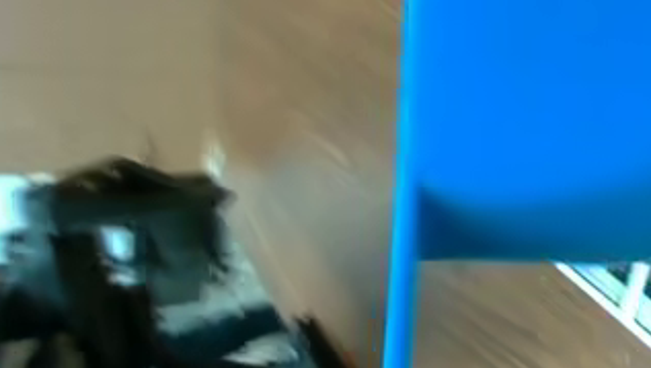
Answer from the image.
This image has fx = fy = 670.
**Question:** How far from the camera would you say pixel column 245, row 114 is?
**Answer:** 95.4 cm

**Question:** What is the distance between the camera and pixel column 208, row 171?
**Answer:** 111.0 cm

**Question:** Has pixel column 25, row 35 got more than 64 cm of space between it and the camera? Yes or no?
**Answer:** yes

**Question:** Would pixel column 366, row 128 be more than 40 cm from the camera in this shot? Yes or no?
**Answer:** yes

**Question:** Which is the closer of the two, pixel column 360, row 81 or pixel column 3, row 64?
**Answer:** pixel column 360, row 81

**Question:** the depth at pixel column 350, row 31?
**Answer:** 62.6 cm

